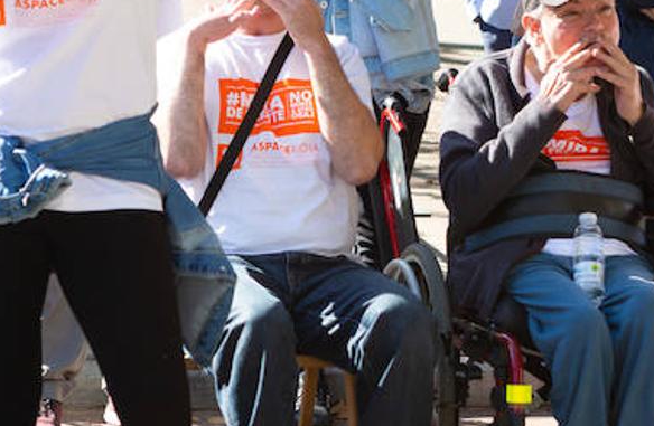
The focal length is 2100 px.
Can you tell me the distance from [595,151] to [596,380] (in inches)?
27.2

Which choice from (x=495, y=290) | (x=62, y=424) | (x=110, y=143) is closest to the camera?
(x=110, y=143)

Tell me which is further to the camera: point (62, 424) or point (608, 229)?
point (62, 424)

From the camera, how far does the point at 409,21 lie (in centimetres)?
613

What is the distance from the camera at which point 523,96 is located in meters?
5.39

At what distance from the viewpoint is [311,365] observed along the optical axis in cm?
520

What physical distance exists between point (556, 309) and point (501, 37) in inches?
77.8

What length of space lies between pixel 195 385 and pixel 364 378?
1782mm

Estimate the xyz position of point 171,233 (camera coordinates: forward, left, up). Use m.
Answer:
(4.45, 0.33, -0.04)

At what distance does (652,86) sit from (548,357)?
3.12 ft

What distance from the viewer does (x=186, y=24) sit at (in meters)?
5.57

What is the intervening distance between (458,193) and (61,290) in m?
1.20

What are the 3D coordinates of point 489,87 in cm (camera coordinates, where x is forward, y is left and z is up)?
(541, -42, 32)

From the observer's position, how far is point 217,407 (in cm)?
675

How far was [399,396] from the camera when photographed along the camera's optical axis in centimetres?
489

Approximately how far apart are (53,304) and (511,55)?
149 cm

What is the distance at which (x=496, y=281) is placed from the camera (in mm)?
5222

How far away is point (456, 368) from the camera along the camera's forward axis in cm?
511

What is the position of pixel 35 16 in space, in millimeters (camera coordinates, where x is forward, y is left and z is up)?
(4219, 589, 398)

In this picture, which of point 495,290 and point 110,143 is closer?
point 110,143

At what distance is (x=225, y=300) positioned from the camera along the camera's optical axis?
14.8 feet

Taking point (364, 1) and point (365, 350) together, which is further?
point (364, 1)

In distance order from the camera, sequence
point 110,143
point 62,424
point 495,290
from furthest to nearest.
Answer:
point 62,424
point 495,290
point 110,143
